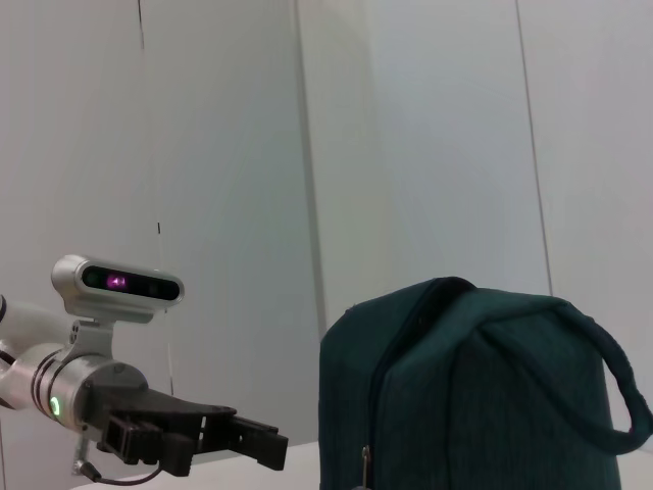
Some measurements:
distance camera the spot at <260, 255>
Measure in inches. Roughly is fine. Looks like 57 in.
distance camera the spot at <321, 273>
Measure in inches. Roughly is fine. Looks like 55 in.
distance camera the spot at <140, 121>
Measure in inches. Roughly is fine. Looks like 55 in.
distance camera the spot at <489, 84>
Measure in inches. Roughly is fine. Looks like 32 in.
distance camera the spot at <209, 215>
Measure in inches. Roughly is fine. Looks like 56 in.
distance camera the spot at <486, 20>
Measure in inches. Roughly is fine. Looks like 32 in.
